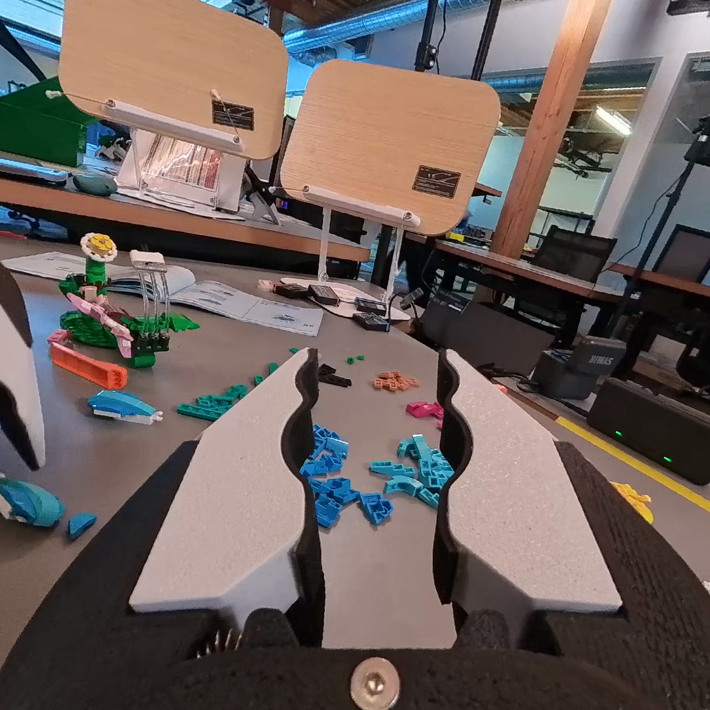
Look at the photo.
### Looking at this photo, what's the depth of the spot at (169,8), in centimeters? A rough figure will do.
It's 78 cm away.

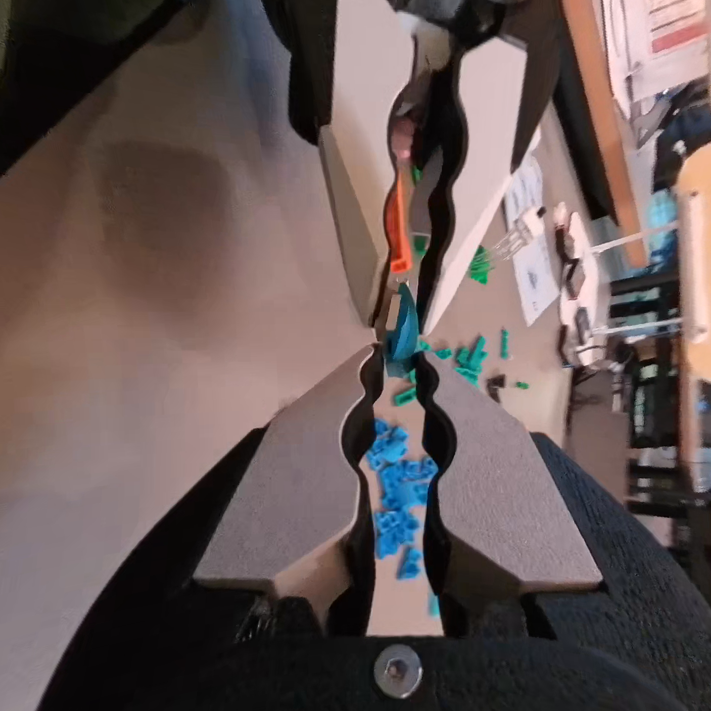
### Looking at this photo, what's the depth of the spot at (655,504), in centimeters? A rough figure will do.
It's 168 cm away.

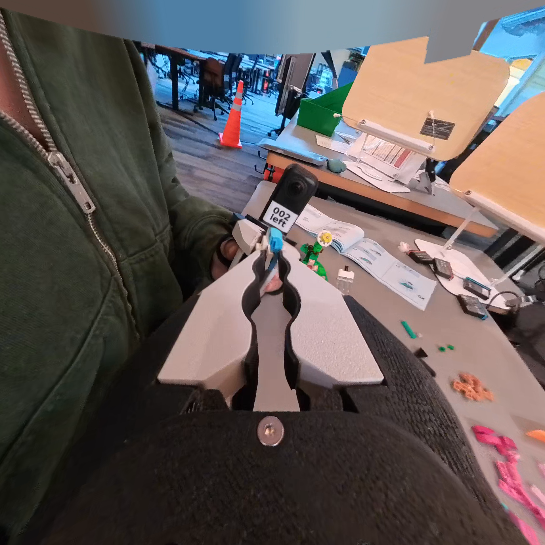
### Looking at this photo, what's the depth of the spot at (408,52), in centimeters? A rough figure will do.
It's 58 cm away.

